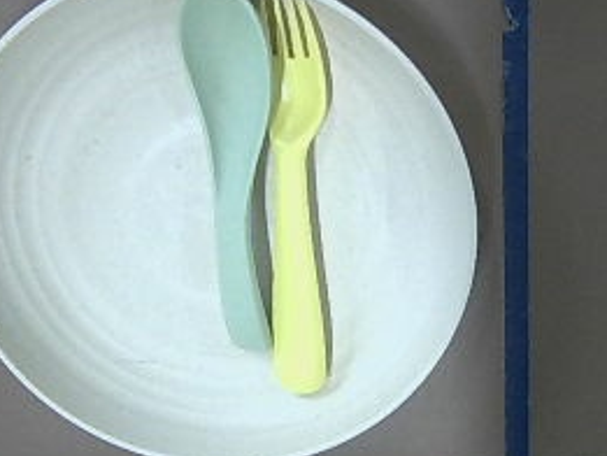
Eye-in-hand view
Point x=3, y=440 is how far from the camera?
Roughly 482 mm.
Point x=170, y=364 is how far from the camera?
Roughly 456 mm.
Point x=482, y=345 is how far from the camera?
Roughly 439 mm.
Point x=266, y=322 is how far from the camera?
Roughly 430 mm.
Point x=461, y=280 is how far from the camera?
Roughly 408 mm.
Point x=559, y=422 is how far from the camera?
Roughly 446 mm.
